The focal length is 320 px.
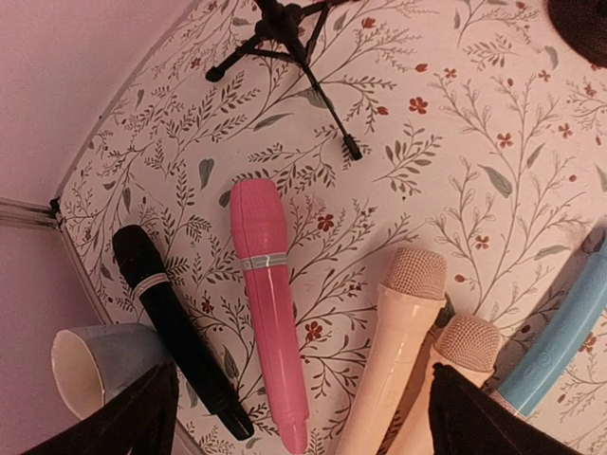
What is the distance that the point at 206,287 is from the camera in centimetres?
29.6

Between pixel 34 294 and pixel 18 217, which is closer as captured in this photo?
pixel 34 294

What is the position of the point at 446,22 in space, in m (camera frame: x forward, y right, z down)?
(0.248, 0.140, -0.193)

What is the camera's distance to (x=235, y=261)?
0.947 ft

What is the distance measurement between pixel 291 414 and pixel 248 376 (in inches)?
2.40

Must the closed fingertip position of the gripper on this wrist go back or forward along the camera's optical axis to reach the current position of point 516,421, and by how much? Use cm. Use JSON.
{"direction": "back", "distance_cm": 3.9}

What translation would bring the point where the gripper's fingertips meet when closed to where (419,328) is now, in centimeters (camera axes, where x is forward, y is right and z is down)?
(10.2, 7.8, 1.7)

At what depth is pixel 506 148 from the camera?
0.222 meters

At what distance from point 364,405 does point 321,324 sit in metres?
0.076

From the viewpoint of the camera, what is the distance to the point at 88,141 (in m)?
0.394

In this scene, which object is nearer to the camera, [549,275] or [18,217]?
[549,275]

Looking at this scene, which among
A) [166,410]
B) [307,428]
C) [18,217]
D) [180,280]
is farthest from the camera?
[18,217]

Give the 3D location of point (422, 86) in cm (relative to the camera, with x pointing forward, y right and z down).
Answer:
(25.0, 10.6, -11.9)

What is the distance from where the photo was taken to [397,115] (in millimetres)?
255

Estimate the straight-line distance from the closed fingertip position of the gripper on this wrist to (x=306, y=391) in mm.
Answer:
185

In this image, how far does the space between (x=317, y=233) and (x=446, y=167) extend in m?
0.119

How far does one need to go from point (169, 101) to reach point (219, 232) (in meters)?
0.177

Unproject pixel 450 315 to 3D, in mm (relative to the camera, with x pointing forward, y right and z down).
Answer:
(225, 116, 71)

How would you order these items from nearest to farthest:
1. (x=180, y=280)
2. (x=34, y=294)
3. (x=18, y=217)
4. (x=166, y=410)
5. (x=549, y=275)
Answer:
(x=166, y=410), (x=549, y=275), (x=180, y=280), (x=34, y=294), (x=18, y=217)

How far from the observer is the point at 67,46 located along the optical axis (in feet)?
0.976

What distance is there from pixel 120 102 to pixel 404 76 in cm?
36.1

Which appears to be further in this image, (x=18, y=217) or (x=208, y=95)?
(x=18, y=217)

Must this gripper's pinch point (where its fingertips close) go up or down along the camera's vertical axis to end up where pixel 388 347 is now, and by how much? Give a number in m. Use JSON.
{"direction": "down", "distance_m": 0.032}

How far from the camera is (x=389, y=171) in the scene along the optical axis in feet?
0.831

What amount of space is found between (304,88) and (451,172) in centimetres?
15.3

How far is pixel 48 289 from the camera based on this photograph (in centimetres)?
36.0

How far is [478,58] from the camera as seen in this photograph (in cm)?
23.5
